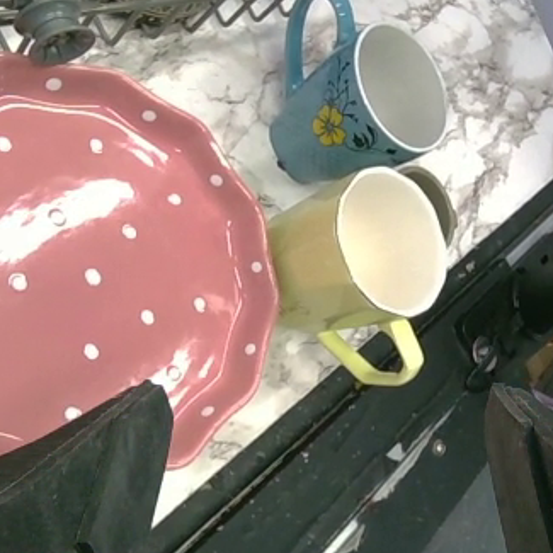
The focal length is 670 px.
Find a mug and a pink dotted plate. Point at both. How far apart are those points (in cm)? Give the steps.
Mug: at (347, 106), depth ≈ 38.4 cm
Pink dotted plate: at (41, 237), depth ≈ 29.7 cm
Gap in the image plane ≈ 16.1 cm
Depth gap = 38.4 − 29.7 = 8.7 cm
Total distance = √(gap in the image plane² + depth gap²) = √(16.1² + 8.7²) = 18.3 cm
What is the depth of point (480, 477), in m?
0.547
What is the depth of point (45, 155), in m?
0.305
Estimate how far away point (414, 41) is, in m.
0.417
